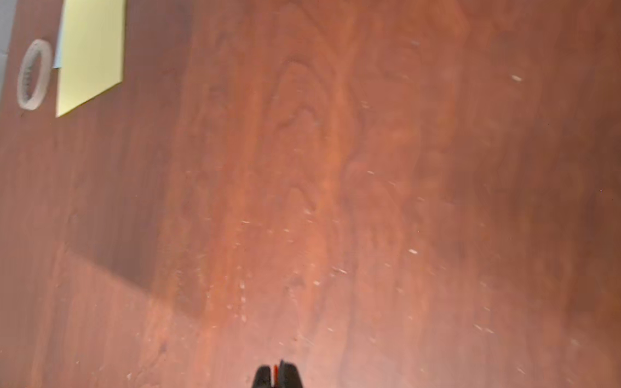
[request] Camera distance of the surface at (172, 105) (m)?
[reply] Roughly 0.292 metres.
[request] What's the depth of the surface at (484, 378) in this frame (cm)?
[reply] I'd estimate 15.7 centimetres.
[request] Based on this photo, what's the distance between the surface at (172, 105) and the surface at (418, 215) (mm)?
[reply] roughly 214 millimetres
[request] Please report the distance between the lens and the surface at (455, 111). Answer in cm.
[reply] It's roughly 17.1 centimetres from the lens.
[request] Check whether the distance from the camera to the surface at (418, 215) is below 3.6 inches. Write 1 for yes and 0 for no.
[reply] 0
